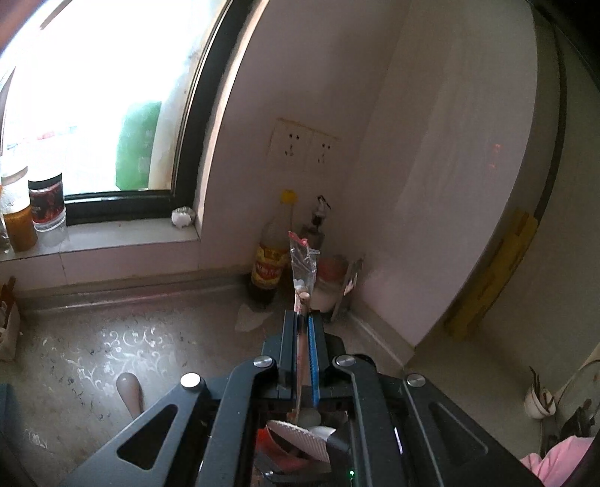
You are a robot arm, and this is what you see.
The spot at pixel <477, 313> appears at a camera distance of 55.0 cm.
